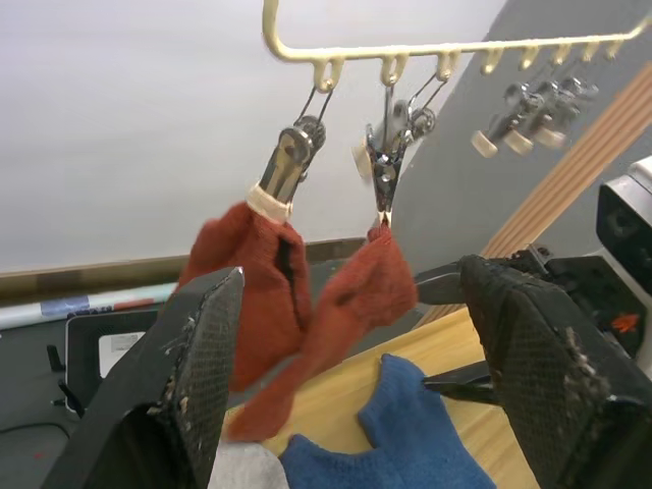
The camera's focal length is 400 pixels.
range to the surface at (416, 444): 28.5 cm
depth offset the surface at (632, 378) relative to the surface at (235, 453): -16.5 cm
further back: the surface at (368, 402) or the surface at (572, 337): The surface at (368, 402)
